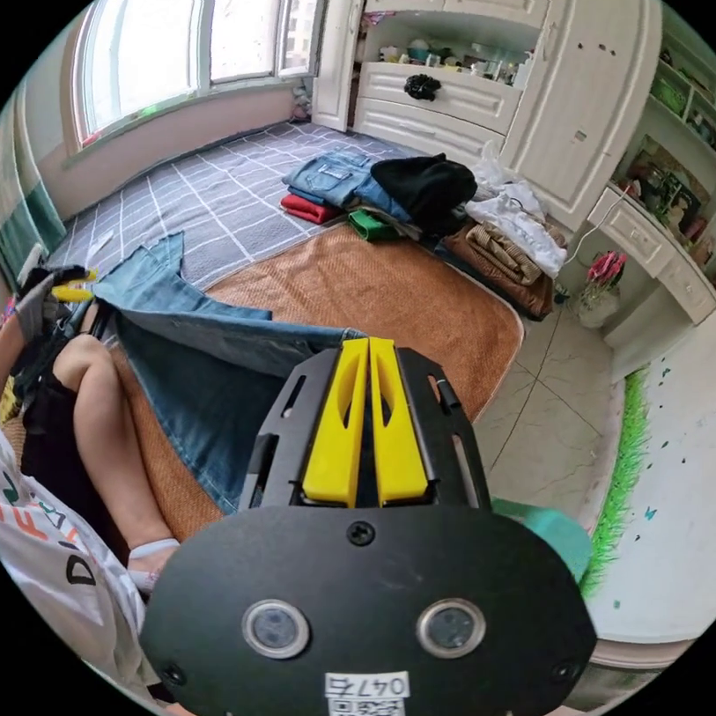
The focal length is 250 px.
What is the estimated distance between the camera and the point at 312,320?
0.535 metres

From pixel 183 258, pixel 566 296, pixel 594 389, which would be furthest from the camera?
pixel 566 296

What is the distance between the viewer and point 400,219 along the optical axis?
2.169 ft

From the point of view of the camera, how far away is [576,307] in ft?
4.270

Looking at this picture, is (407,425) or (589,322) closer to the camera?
(407,425)

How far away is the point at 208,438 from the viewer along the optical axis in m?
0.389

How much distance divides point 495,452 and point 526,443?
17.8 cm

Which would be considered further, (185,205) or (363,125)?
(363,125)

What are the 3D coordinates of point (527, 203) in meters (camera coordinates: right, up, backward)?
(0.677, 0.625, -0.734)

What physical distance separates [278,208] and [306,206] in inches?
5.45

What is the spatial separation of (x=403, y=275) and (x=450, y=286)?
0.134 metres

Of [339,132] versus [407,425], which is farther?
[339,132]

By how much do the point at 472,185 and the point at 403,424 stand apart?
0.893m

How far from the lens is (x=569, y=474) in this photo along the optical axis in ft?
2.722

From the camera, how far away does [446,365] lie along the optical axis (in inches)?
20.02

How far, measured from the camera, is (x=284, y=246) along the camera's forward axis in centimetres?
68.3

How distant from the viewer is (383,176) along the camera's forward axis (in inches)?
23.81

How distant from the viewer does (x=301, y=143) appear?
1244mm

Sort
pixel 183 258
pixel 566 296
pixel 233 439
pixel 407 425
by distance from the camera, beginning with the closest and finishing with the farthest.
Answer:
pixel 407 425
pixel 233 439
pixel 183 258
pixel 566 296

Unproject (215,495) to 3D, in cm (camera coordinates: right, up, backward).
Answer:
(-24.1, -22.7, -34.2)

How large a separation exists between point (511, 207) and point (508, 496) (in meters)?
1.081

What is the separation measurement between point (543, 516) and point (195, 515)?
85.2cm

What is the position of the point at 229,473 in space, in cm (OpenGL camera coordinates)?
(-21.9, -19.3, -36.5)
